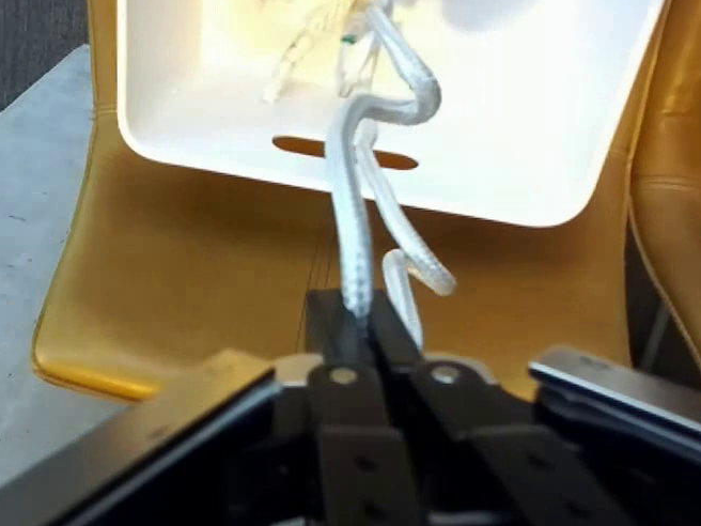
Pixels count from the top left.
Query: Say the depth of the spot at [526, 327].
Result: About 50.6 centimetres from the camera.
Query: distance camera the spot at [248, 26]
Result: 60.4 centimetres from the camera.
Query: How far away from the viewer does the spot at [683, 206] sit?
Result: 62.7 centimetres, roughly.
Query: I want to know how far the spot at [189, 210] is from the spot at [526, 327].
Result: Somewhere around 24.7 centimetres.
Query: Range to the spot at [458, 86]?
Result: I'd estimate 61.5 centimetres.
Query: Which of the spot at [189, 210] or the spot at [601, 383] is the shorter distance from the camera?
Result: The spot at [601, 383] is nearer the lens.
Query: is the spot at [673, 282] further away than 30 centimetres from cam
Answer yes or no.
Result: Yes
